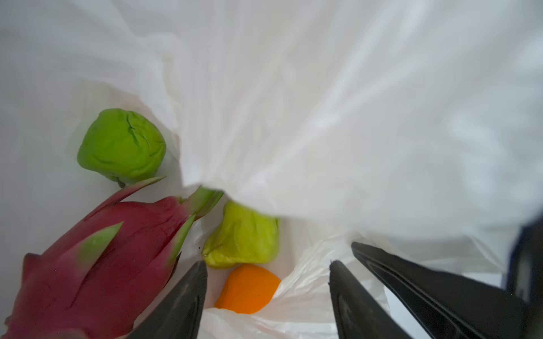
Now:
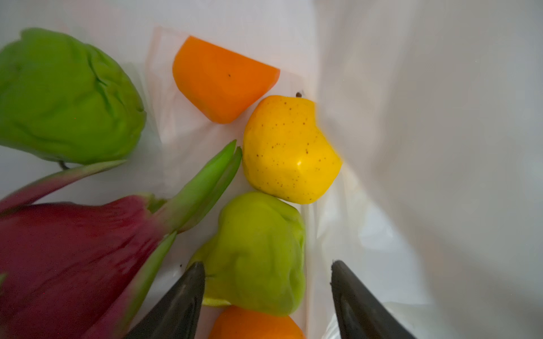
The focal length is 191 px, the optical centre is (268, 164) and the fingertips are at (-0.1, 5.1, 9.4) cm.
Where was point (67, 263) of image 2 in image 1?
[141, 226]
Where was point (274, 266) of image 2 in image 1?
[256, 228]
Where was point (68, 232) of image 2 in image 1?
[140, 213]
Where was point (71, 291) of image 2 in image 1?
[145, 239]
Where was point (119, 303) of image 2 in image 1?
[167, 249]
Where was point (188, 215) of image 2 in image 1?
[202, 205]
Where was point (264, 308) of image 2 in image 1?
[253, 254]
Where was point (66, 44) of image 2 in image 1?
[117, 112]
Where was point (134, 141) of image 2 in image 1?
[156, 162]
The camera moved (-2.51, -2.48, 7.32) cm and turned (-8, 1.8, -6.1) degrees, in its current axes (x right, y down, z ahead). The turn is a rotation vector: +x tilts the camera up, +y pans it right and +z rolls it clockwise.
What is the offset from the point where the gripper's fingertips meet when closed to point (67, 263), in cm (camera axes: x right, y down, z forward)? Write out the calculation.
In image 1: (141, 226)
Lens distortion: small
Without the rotation = (141, 226) rotated by (8, -1.8, 6.1) degrees = (132, 185)
Disparity in y = 185 - 263 = -78 px
Pixels from centre = 185 - 164 = 21 px
Depth = (focal length * move down - pixels from centre * move ahead) / disparity = (191 * (-2.48) - 21 * 7.32) / (-78) = (-473.68 - 153.72) / (-78) = -627.4 / (-78) = 8.0 cm
Right of the camera ≈ -8.4 cm
Down from the camera ≈ 3.9 cm
Offset = (right, down, depth) - fingertips = (-8.4, 3.9, 8.0) - (-0.1, 5.1, 9.4) = (-8.3, -1.2, -1.4) cm
Would closing now pinch that exact spot? no
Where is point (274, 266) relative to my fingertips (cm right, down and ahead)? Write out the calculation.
In image 1: (256, 228)
Lens distortion: small
Without the rotation = (256, 228) rotated by (8, -1.8, 6.1) degrees = (245, 198)
Disparity in y = 198 - 266 = -68 px
Pixels from centre = 198 - 164 = 34 px
Depth = (focal length * move down - pixels from centre * move ahead) / disparity = (191 * (-2.48) - 34 * 7.32) / (-68) = (-473.68 - 248.88) / (-68) = -722.56 / (-68) = 10.6 cm
Right of the camera ≈ 0.3 cm
Down from the camera ≈ 5.3 cm
Offset = (right, down, depth) - fingertips = (0.3, 5.3, 10.6) - (-0.1, 5.1, 9.4) = (0.4, 0.2, 1.2) cm
Would closing now pinch that exact spot? maybe
